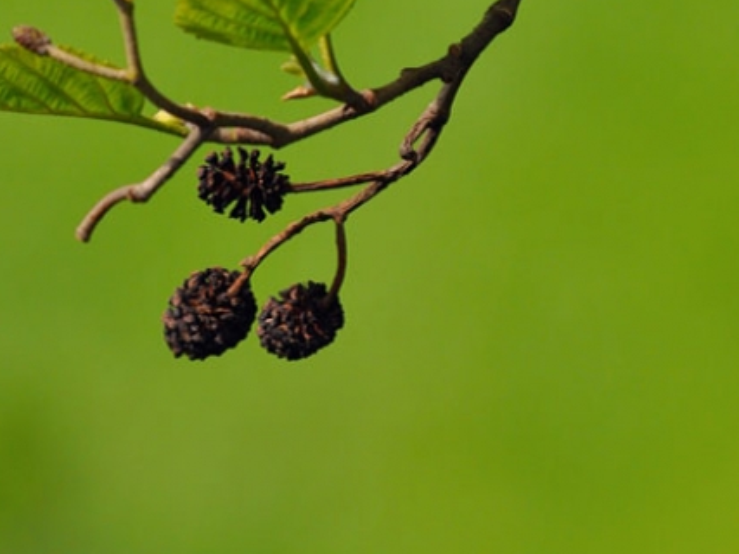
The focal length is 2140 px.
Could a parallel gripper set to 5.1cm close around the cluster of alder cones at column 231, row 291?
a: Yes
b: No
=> a
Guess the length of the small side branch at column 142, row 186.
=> 2cm
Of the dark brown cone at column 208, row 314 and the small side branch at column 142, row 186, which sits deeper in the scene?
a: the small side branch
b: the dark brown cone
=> b
